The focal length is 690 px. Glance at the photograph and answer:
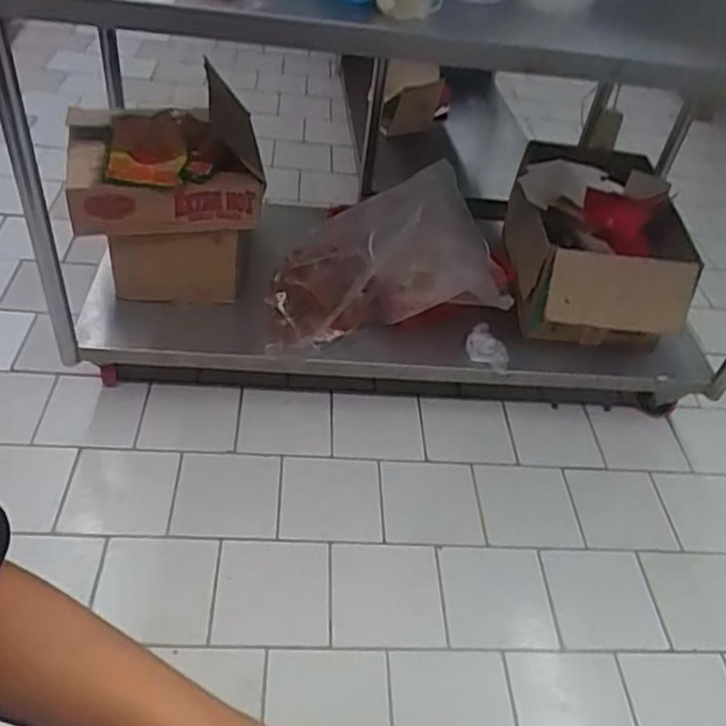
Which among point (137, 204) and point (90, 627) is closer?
point (90, 627)

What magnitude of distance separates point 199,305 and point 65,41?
4.508ft

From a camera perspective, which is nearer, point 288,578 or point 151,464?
point 288,578

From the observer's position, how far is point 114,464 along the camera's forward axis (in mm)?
1306

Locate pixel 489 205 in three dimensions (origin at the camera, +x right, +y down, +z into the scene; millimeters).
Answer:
(335, -419, 1818)

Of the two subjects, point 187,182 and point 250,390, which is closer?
point 187,182

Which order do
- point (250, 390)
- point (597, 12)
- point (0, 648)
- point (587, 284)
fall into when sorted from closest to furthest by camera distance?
point (0, 648), point (597, 12), point (587, 284), point (250, 390)

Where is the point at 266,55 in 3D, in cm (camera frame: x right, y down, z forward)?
(-30.5, -97.3, 216.6)

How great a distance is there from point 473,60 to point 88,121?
0.797 m

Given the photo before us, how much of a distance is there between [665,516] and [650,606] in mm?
208

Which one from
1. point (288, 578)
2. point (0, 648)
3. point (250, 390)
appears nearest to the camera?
point (0, 648)

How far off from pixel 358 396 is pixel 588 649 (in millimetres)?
652

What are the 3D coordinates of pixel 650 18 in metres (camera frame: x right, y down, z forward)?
(0.490, -0.586, 1.165)

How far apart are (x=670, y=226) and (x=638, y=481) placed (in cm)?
51.5

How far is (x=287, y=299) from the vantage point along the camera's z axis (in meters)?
1.340

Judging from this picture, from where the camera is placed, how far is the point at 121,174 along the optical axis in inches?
46.50

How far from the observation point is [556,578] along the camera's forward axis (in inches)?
48.84

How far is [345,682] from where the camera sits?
1.089 meters

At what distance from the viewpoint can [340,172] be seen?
2.103 metres

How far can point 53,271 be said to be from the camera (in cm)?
124.6

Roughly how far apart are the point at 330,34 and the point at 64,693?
837mm

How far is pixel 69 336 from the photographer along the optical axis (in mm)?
1280

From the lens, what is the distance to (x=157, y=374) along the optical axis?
1.379 m
